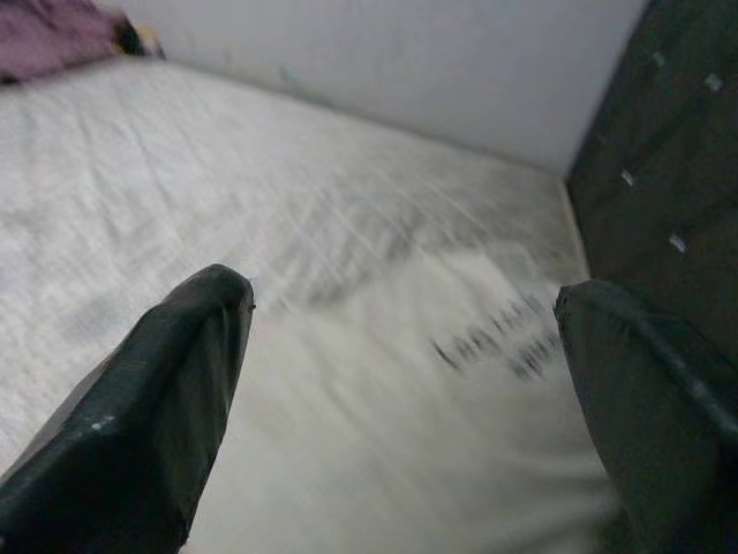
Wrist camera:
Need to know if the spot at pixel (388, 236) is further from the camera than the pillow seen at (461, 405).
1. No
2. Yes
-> 2.
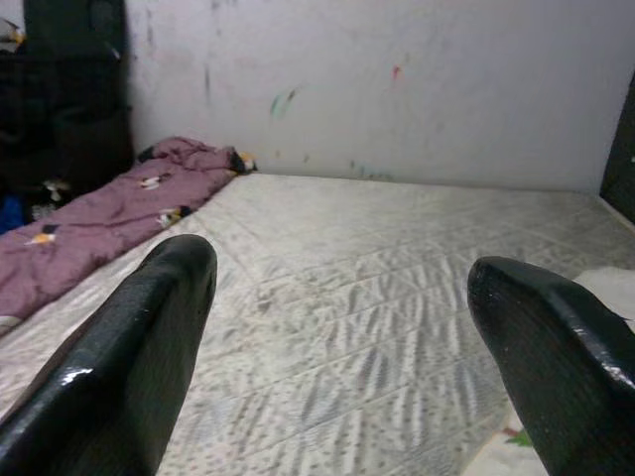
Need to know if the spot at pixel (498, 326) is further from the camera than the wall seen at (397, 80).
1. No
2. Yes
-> 1.
